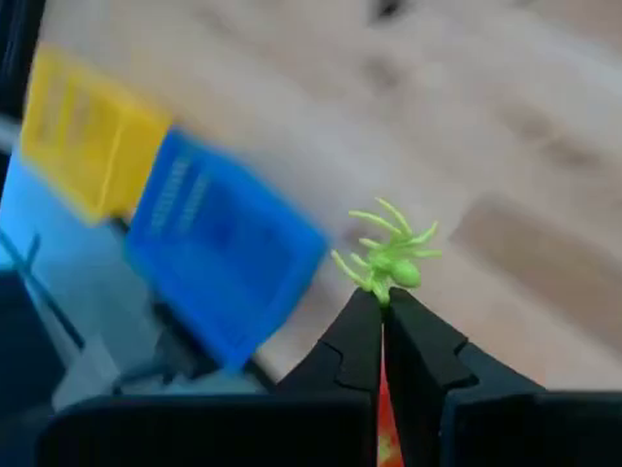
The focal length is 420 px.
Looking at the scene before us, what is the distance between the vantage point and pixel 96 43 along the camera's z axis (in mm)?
468

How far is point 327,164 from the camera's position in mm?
315

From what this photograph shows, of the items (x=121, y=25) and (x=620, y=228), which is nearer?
(x=620, y=228)

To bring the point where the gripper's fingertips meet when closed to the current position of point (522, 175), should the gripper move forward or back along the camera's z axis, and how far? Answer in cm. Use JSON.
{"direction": "forward", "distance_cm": 13.1}

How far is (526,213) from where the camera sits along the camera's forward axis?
9.44 inches

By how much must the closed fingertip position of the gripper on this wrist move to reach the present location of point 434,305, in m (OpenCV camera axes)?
(0.064, 0.030, 0.169)

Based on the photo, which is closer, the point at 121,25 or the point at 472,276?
the point at 472,276

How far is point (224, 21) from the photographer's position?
361mm

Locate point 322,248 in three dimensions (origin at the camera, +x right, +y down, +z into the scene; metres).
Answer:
(0.009, 0.011, 0.303)

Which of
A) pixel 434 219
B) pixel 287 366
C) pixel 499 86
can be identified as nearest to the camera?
pixel 499 86

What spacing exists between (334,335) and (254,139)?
0.972 ft

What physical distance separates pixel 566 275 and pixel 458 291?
65 mm

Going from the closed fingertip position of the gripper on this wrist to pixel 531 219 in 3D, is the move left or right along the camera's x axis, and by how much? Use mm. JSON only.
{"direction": "right", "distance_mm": 111}

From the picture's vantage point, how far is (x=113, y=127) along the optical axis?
0.45m

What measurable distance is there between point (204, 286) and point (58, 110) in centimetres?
25.6

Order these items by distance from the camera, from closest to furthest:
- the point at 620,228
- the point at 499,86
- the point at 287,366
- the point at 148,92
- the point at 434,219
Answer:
the point at 620,228 → the point at 499,86 → the point at 434,219 → the point at 287,366 → the point at 148,92

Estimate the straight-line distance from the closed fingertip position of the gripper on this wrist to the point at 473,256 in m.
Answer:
0.17

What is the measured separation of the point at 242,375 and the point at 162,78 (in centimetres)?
28.7

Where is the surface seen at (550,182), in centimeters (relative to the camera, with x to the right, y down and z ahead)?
(13.8, -3.0, 23.1)

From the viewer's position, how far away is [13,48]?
1.760 ft

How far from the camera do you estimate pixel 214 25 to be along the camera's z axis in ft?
1.21

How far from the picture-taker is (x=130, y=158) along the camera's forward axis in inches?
15.09

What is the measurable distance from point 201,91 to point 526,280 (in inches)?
12.14

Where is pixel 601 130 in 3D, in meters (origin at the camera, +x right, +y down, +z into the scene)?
(0.158, -0.056, 0.215)

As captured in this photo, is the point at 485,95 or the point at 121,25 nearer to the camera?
the point at 485,95

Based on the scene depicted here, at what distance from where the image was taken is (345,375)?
0.06m

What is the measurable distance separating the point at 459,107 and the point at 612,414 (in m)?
0.25
